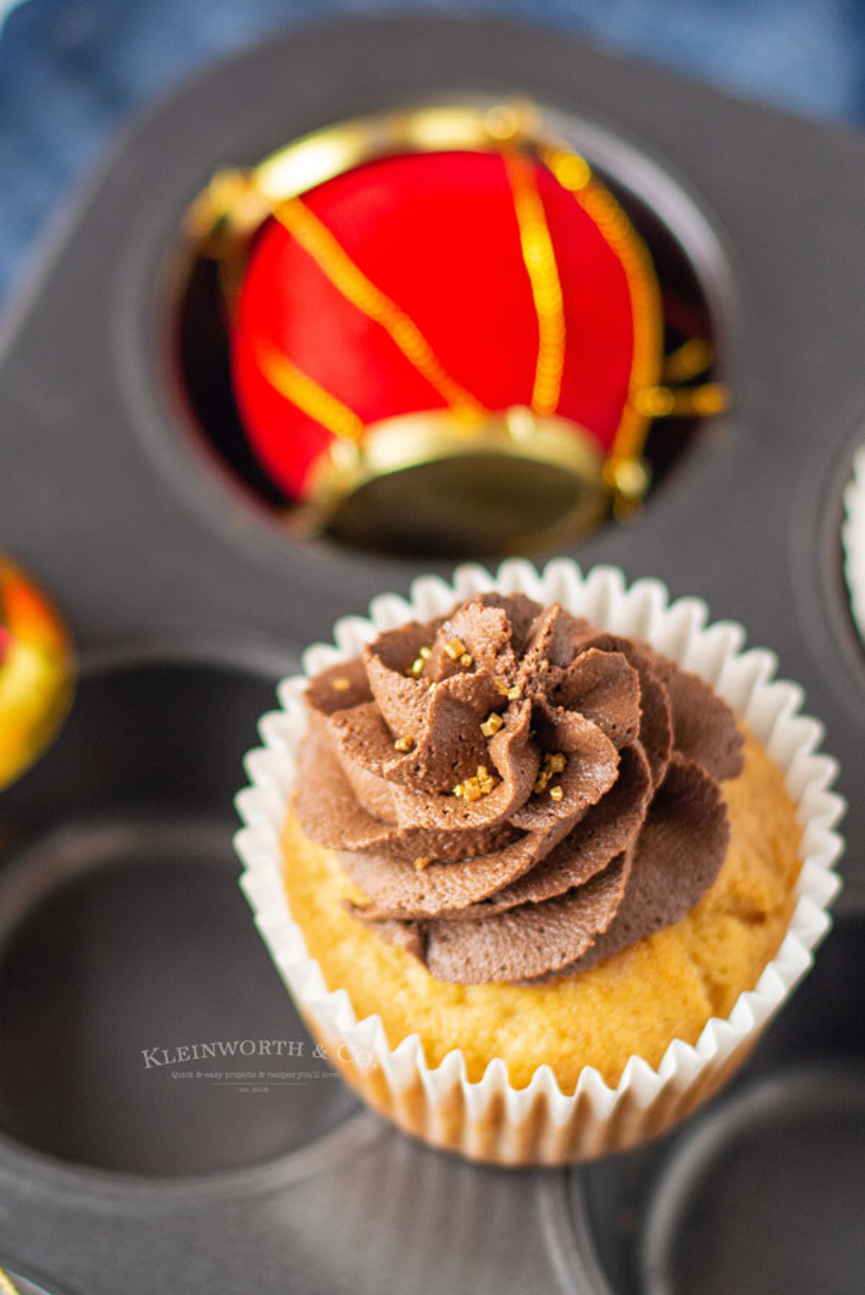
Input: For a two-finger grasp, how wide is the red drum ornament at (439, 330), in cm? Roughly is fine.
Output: 6 cm
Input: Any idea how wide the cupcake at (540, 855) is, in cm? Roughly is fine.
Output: 7 cm
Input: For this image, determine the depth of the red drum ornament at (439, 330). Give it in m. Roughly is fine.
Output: 0.30 m
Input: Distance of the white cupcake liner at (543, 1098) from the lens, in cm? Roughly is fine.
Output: 24 cm
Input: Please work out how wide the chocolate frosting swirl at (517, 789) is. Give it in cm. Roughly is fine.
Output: 5 cm
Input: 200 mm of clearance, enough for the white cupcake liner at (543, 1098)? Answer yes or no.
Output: yes
